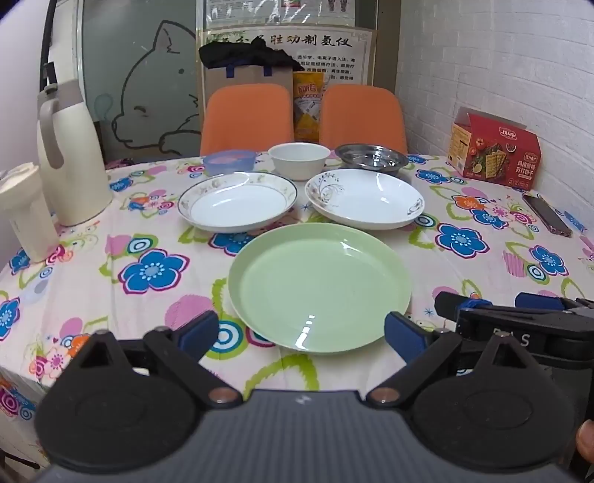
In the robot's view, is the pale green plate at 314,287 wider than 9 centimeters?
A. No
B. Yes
B
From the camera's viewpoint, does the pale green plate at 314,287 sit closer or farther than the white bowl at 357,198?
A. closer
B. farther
A
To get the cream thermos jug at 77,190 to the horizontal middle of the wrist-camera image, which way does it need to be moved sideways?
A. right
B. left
A
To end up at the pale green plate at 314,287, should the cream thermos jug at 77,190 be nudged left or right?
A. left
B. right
B
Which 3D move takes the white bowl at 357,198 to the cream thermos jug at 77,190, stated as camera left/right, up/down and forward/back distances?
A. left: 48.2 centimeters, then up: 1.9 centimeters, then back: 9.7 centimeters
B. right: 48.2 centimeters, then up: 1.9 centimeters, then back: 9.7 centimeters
A
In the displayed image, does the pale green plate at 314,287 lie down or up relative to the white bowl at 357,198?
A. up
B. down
B
